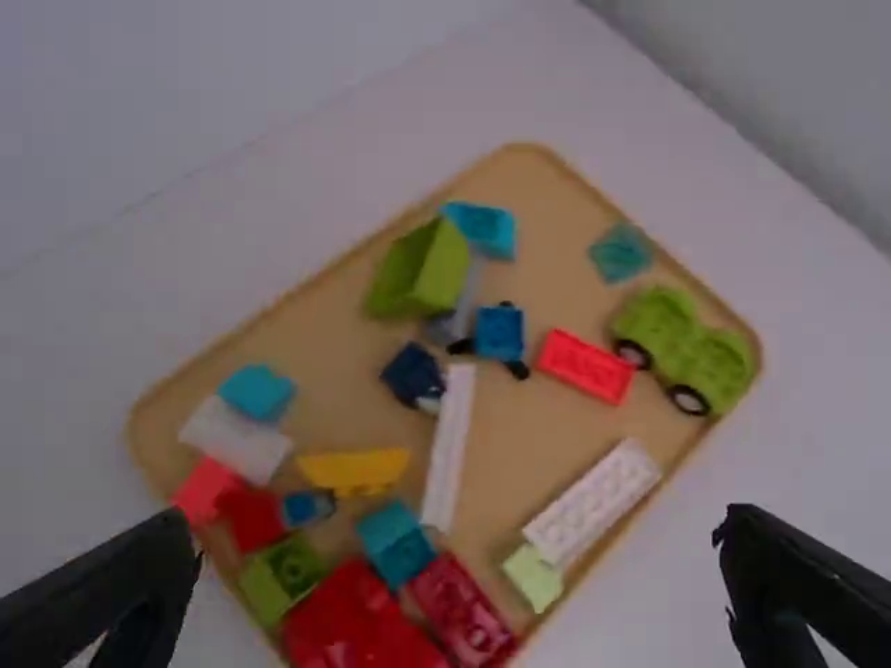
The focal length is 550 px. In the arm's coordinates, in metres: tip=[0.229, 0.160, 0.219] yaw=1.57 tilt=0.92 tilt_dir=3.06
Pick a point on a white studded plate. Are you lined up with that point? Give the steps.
White studded plate: at (596, 504)
Spot straight below the gripper: (415, 586)
Offset right in the picture ≈ 0.113 m
Offset up in the picture ≈ 0.047 m
Picture right, in the arm's axes = (cos(yaw), sin(yaw)) = (cos(1.57), sin(1.57)) = (0.001, 1.000)
Picture up, in the arm's axes = (-sin(yaw), cos(yaw)) = (-1.000, 0.001)
Move = offset right × picture right + offset up × picture up = 0.113 × (0.001, 1.000) + 0.047 × (-1.000, 0.001) = (-0.047, 0.113) m
Target = tip + move = (0.229, 0.160) + (-0.047, 0.113) = (0.182, 0.273) m
Length of the move = √((-0.047)² + 0.113²) = 0.122 m
Lined up (within 0.02 m)? 0.122 ≥ 0.02, so no
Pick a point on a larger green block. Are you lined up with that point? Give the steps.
Larger green block: at (422, 269)
Spot straight below the gripper: (415, 586)
Offset right in the picture ≈ -0.001 m
Offset up in the picture ≈ 0.189 m
Picture right, in the arm's axes = (cos(yaw), sin(yaw)) = (cos(1.57), sin(1.57)) = (0.001, 1.000)
Picture up, in the arm's axes = (-sin(yaw), cos(yaw)) = (-1.000, 0.001)
Move = offset right × picture right + offset up × picture up = -0.001 × (0.001, 1.000) + 0.189 × (-1.000, 0.001) = (-0.189, -0.001) m
Target = tip + move = (0.229, 0.160) + (-0.189, -0.001) = (0.040, 0.159) m
Length of the move = √((-0.189)² + (-0.001)²) = 0.189 m
Lined up (within 0.02 m)? 0.189 ≥ 0.02, so no
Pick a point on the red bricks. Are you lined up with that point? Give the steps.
Red bricks: at (355, 619)
Spot straight below the gripper: (415, 586)
Offset right in the picture ≈ -0.031 m
Offset up in the picture ≈ -0.016 m
Picture right, in the arm's axes = (cos(yaw), sin(yaw)) = (cos(1.57), sin(1.57)) = (0.001, 1.000)
Picture up, in the arm's axes = (-sin(yaw), cos(yaw)) = (-1.000, 0.001)
Move = offset right × picture right + offset up × picture up = -0.031 × (0.001, 1.000) + (-0.016) × (-1.000, 0.001) = (0.016, -0.031) m
Target = tip + move = (0.229, 0.160) + (0.016, -0.031) = (0.245, 0.129) m
Length of the move = √(0.016² + (-0.031)²) = 0.035 m
Lined up (within 0.02 m)? 0.035 ≥ 0.02, so no
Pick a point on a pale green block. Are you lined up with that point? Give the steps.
Pale green block: at (532, 576)
Spot straight below the gripper: (415, 586)
Offset right in the picture ≈ 0.065 m
Offset up in the picture ≈ 0.005 m
Picture right, in the arm's axes = (cos(yaw), sin(yaw)) = (cos(1.57), sin(1.57)) = (0.001, 1.000)
Picture up, in the arm's axes = (-sin(yaw), cos(yaw)) = (-1.000, 0.001)
Move = offset right × picture right + offset up × picture up = 0.065 × (0.001, 1.000) + 0.005 × (-1.000, 0.001) = (-0.005, 0.065) m
Target = tip + move = (0.229, 0.160) + (-0.005, 0.065) = (0.224, 0.225) m
Length of the move = √((-0.005)² + 0.065²) = 0.065 m
Lined up (within 0.02 m)? 0.065 ≥ 0.02, so no
